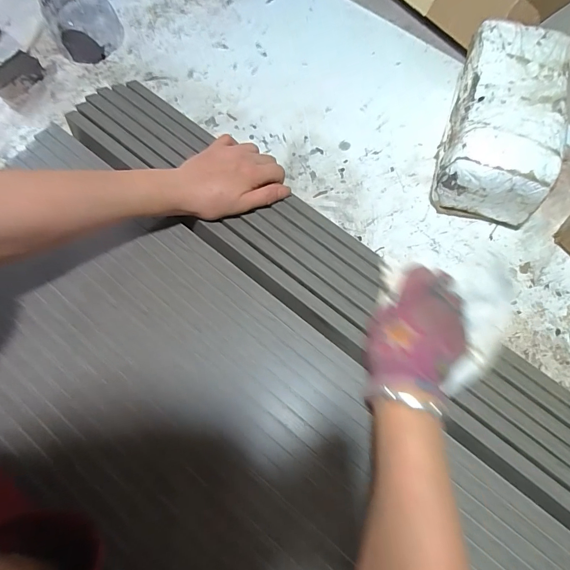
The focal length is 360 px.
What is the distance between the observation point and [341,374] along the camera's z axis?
0.342m

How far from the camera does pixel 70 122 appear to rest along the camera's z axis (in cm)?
50.1

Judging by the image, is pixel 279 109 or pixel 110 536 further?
pixel 279 109

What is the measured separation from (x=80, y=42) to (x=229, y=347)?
0.560 m

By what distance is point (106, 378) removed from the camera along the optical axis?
354mm

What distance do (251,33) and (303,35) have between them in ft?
0.280

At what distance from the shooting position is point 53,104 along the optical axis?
23.97 inches

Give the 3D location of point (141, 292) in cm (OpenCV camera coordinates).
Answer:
(-14.6, 1.0, 39.1)

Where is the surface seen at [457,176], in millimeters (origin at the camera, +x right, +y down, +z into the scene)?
(199, -122, 408)

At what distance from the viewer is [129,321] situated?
14.86 inches

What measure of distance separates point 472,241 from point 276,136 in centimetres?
31.3

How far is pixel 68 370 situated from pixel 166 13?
624 millimetres

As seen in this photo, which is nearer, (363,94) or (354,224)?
(354,224)

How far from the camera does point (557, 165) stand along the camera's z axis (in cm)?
37.6

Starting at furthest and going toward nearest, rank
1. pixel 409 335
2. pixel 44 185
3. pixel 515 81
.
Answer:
1. pixel 515 81
2. pixel 44 185
3. pixel 409 335

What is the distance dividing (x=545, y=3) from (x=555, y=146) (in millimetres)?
320

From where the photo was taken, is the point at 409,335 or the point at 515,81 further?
the point at 515,81

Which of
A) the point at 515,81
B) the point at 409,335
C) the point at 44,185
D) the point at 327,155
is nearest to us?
the point at 409,335

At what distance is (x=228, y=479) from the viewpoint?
1.034 feet

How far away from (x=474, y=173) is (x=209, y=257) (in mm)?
307

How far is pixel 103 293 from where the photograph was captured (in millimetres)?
393

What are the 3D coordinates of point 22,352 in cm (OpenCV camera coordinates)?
(-25.2, 6.8, 37.2)

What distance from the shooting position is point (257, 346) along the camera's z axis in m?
0.358
